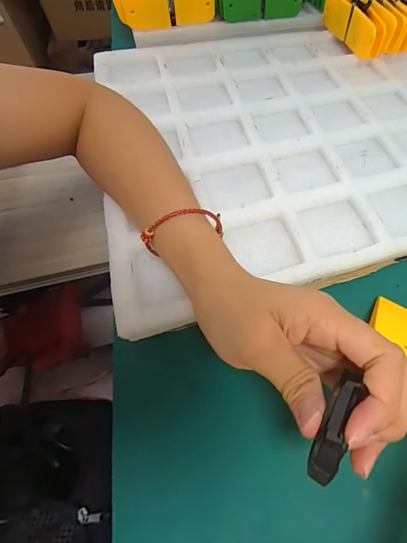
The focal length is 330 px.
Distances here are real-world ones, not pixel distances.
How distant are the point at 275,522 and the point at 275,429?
46mm

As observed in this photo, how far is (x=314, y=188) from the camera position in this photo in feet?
0.93

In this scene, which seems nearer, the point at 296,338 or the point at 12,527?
the point at 296,338

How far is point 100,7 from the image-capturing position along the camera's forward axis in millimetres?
1421

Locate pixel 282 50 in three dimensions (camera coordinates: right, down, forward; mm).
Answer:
(108, -306, 395)

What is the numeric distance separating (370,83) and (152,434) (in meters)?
0.42

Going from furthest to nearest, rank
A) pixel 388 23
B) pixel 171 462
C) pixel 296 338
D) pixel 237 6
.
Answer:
1. pixel 237 6
2. pixel 388 23
3. pixel 171 462
4. pixel 296 338

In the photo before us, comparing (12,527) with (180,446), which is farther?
(12,527)

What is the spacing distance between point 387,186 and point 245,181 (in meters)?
0.14

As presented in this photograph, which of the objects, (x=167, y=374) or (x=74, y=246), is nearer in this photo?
(x=167, y=374)

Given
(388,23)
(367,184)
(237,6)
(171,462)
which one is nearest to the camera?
(171,462)

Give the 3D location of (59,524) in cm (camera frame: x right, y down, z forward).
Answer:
(-10.8, 19.7, 34.1)

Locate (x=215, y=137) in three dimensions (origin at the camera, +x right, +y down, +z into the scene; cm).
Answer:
(1.4, -14.3, 32.7)

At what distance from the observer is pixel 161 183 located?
0.25 metres

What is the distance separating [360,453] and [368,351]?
0.05 metres

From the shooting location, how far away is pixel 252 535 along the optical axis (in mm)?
223

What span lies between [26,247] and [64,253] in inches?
1.87

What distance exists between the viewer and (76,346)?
683mm

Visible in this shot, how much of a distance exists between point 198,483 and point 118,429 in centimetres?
6.2

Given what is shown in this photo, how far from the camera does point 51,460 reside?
1.175 ft

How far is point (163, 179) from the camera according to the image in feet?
0.83

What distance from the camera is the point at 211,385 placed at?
0.826 ft

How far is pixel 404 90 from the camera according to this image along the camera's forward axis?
0.33 metres
